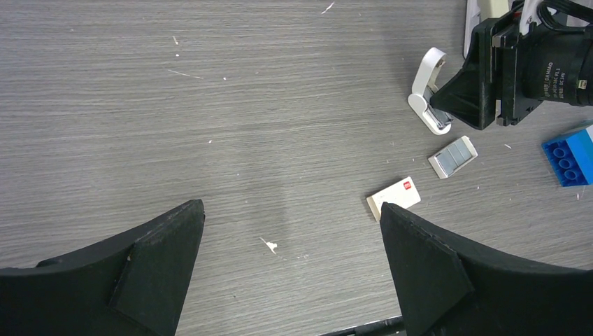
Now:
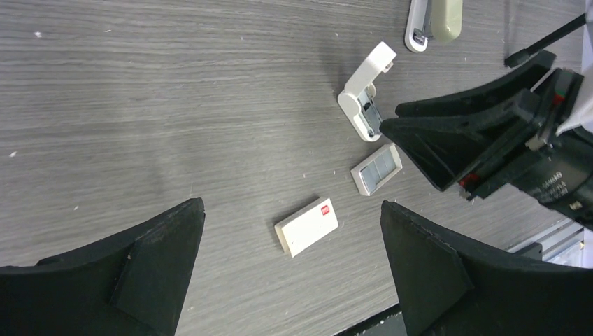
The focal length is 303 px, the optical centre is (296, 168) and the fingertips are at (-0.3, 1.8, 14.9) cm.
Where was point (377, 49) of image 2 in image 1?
[429, 53]
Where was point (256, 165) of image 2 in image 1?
[349, 152]
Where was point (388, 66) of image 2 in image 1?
[439, 63]
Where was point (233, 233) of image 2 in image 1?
[335, 201]
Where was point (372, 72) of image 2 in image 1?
[428, 70]
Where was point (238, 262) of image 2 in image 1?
[340, 224]
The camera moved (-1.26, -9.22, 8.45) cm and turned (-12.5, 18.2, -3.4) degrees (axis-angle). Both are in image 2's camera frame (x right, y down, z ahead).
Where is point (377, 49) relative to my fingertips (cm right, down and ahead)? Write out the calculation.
In image 1: (429, 53)
Lens distortion: small
Corrected for the turn = (429, 53) rotated by (12.5, -18.2, 3.4) degrees = (341, -10)
Shift in y = -10 - 49 = -59 px
Pixels from centre = -10 - 168 = -178 px
Depth = (focal length × move down - pixels from centre × move ahead) / shift = (303 × (-9.22) - (-178) × 8.45) / (-59) = (-2793.66 - (-1504.1)) / (-59) = -1289.56 / (-59) = 21.9 cm
Right of the camera = (x - centre x) × depth / focal length = (377 - 296) × 21.9 / 303 = 5.9 cm
Down from the camera = (y - centre y) × depth / focal length = (49 - 168) × 21.9 / 303 = -8.6 cm
From the fingertips = (right, down, depth) - fingertips = (5.9, -8.6, 21.9) - (-0.3, 1.8, 14.9) = (6.2, -10.4, 7.0) cm
Would the fingertips close on that exact spot? no
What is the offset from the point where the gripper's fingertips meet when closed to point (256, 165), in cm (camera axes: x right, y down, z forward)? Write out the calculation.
In image 1: (349, 152)
Lens distortion: small
Corrected for the turn = (349, 152) rotated by (12.5, -18.2, 3.4) degrees = (255, 84)
Shift in y = 84 - 165 = -81 px
Pixels from centre = 84 - 168 = -84 px
Depth = (focal length × move down - pixels from centre × move ahead) / shift = (303 × (-9.22) - (-84) × 8.45) / (-81) = (-2793.66 - (-709.8)) / (-81) = -2083.86 / (-81) = 25.7 cm
Right of the camera = (x - centre x) × depth / focal length = (256 - 296) × 25.7 / 303 = -3.4 cm
Down from the camera = (y - centre y) × depth / focal length = (165 - 168) × 25.7 / 303 = -0.3 cm
From the fingertips = (right, down, depth) - fingertips = (-3.4, -0.3, 25.7) - (-0.3, 1.8, 14.9) = (-3.1, -2.1, 10.8) cm
Would the fingertips close on that exact spot? no
